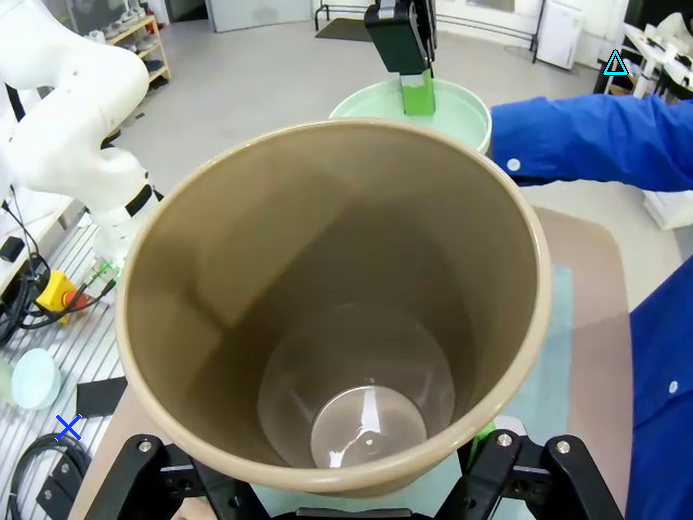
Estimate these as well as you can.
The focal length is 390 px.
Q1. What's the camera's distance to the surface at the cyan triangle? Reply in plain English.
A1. It's about 214.3cm away.

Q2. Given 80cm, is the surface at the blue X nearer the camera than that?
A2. Yes.

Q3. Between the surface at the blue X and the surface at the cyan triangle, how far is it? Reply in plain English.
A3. Around 343.1cm.

